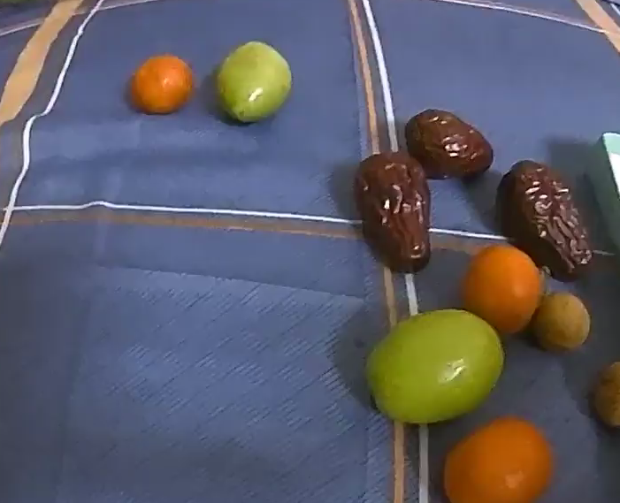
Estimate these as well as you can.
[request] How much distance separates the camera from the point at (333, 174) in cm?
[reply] 26.4 cm
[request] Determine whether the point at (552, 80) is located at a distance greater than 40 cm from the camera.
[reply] nope
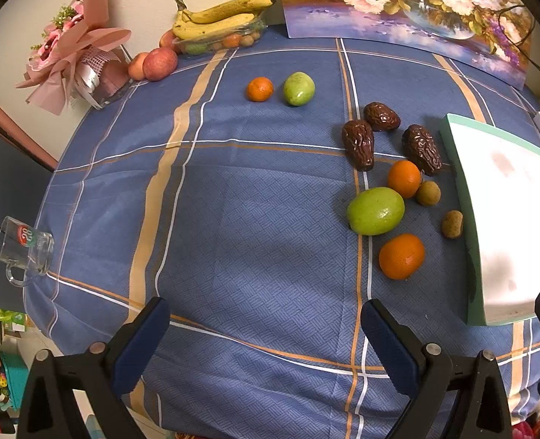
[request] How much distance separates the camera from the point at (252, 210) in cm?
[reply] 21.7 cm
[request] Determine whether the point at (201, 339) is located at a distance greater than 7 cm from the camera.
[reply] yep
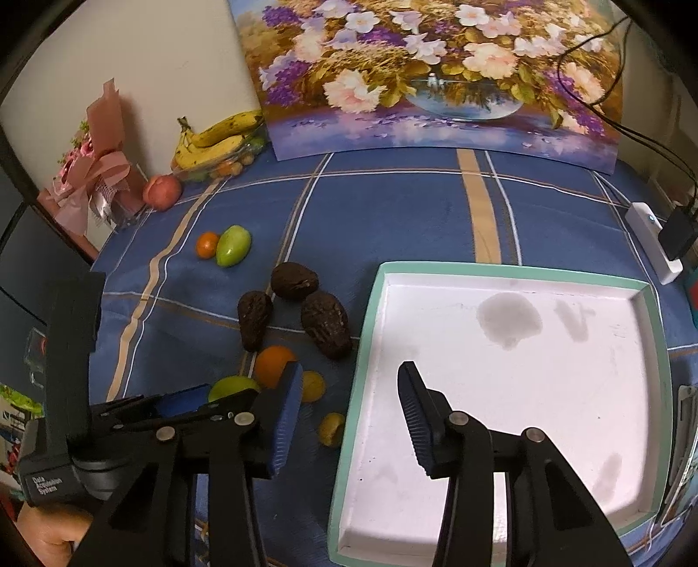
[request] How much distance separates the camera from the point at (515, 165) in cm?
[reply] 28.0 cm
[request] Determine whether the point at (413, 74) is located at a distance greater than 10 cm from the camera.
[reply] yep
